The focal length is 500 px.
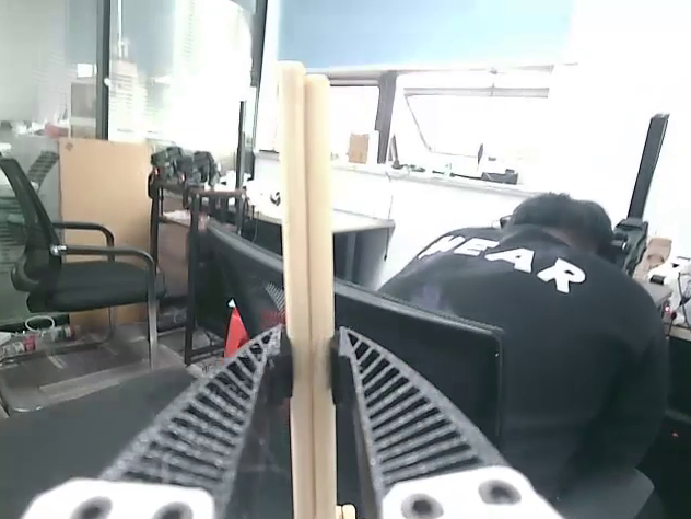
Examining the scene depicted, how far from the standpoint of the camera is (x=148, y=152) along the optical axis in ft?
7.475

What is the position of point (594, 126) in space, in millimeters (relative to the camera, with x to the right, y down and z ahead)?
(980, -524, 1968)

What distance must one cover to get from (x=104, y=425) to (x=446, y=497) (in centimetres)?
57.7

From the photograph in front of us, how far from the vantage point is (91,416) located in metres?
0.565

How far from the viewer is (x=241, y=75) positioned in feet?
9.583

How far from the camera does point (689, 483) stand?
1367 millimetres

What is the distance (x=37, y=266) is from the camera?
1.696 m

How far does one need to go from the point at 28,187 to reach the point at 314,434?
5.968 ft

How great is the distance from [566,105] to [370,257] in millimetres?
1110

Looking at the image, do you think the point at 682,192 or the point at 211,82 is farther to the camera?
the point at 211,82

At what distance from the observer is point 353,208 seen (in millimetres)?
2669

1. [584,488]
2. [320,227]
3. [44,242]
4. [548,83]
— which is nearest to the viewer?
[320,227]

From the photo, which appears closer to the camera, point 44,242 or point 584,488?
point 584,488

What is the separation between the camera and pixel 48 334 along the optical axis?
2.189 metres

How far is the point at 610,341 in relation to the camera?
731mm

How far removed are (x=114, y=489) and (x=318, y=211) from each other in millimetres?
71

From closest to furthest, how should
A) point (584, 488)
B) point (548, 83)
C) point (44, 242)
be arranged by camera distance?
point (584, 488)
point (44, 242)
point (548, 83)

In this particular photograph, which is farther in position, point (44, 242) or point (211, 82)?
point (211, 82)

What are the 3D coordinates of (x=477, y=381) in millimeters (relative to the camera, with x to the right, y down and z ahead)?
(122, 113, 462)

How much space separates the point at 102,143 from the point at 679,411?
2.331 metres

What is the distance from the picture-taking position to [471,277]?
0.765 meters

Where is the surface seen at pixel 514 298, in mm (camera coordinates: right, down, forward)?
(247, 57, 729)

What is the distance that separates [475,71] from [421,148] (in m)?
0.425
